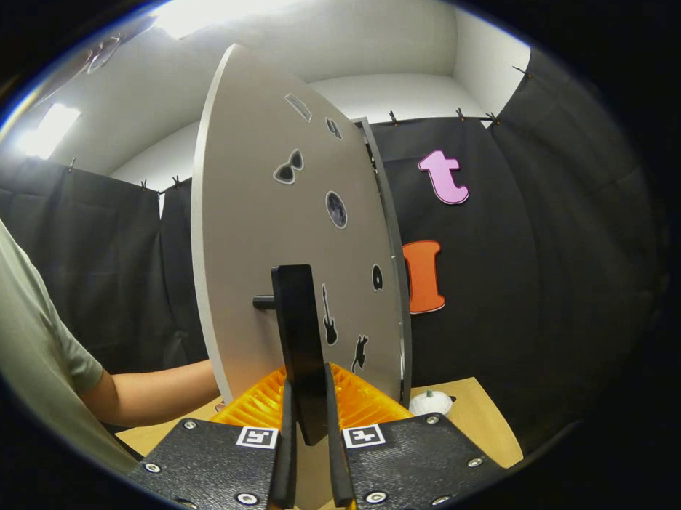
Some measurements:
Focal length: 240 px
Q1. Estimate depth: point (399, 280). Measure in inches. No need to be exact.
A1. 15 inches.

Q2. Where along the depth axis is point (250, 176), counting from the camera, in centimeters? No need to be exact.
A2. 14 centimeters.

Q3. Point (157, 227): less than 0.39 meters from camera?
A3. No.

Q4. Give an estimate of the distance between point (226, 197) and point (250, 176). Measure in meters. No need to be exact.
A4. 0.03 meters.

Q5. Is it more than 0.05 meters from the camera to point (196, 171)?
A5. Yes.

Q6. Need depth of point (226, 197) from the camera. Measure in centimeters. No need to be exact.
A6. 12 centimeters.

